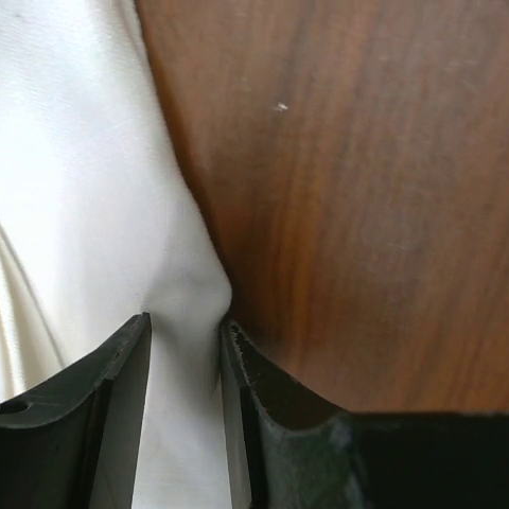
Operator: Could you work out how far sideways the hand has to go to line up with the cloth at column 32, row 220?
Robot: It comes to 5.6 centimeters to the left.
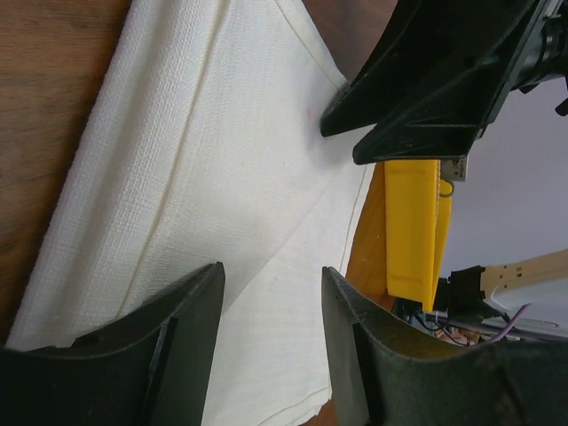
Operator: Could you work out how far sideways the hand has to go to line up with the cloth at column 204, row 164?
Robot: It comes to 2.6 centimeters to the left.
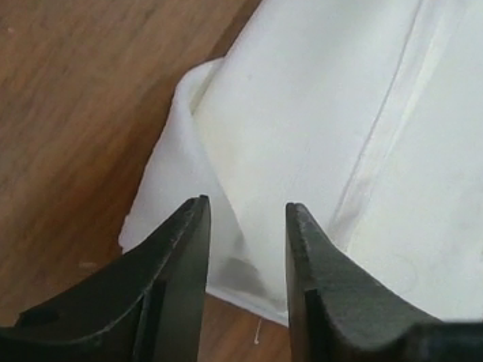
Operator: Could you work out how far sideways the hand has to go to line up with the cloth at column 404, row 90?
Robot: It comes to 6.6 centimeters to the right.
